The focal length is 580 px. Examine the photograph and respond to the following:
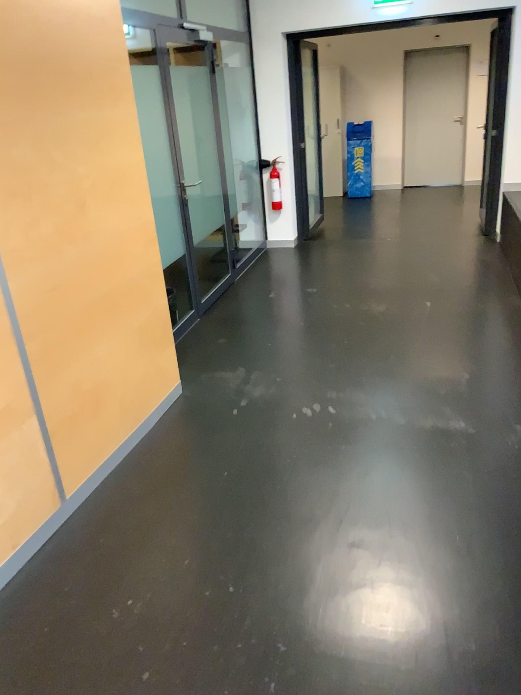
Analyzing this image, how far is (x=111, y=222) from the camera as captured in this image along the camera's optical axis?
2.61 metres

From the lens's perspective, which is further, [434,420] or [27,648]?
[434,420]

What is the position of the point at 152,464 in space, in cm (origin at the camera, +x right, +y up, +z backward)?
(-49, -57, -265)

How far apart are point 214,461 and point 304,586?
891 mm

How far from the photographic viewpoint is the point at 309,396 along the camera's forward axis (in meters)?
3.19

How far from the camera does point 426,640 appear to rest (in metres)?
1.64

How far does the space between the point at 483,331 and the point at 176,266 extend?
230 cm

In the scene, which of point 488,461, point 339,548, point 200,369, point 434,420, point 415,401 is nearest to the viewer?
point 339,548

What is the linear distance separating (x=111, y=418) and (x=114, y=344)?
34 centimetres

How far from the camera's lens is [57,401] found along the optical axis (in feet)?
7.34

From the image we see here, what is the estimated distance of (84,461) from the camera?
2.43 metres

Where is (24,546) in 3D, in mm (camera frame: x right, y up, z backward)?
(-823, -721, -2025)

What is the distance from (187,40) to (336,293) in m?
2.24

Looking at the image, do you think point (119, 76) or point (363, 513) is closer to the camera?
point (363, 513)

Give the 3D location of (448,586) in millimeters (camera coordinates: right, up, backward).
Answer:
(597, -781, -1832)

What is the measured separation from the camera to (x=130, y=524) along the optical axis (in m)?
2.24

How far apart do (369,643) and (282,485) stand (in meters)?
0.84

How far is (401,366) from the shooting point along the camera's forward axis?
11.2 feet

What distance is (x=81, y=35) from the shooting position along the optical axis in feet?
7.66

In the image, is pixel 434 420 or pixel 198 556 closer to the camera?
pixel 198 556

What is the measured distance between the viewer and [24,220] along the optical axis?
6.64 feet

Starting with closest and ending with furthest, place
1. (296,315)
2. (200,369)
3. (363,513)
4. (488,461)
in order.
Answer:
(363,513) → (488,461) → (200,369) → (296,315)

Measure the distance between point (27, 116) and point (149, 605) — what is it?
1699 millimetres
